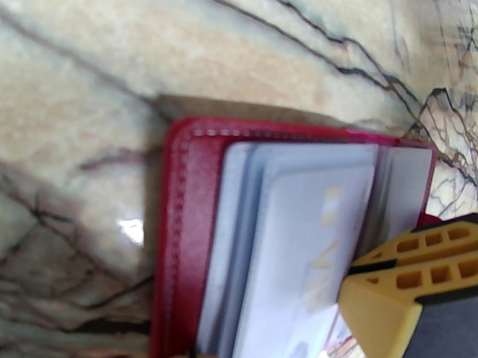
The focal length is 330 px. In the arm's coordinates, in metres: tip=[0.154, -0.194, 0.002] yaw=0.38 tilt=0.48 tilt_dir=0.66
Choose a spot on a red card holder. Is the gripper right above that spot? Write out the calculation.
Red card holder: at (197, 142)
Going straight down, the gripper lands at: (174, 356)
Gap right in the image ≈ 0.002 m
Gap up in the image ≈ 0.065 m
Image right, in the arm's axes = (cos(yaw), sin(yaw)) = (cos(0.38), sin(0.38)) = (0.929, 0.371)
Image up, in the arm's axes = (-sin(yaw), cos(yaw)) = (-0.371, 0.929)
Move = gap right × image right + gap up × image up = 0.002 × (0.929, 0.371) + 0.065 × (-0.371, 0.929) = (-0.022, 0.061) m
New position = tip + move = (0.154, -0.194) + (-0.022, 0.061) = (0.132, -0.133) m
Length of the move = √((-0.022)² + 0.061²) = 0.065 m
Lined up (within 0.02 m)? 0.065 ≥ 0.02, so no
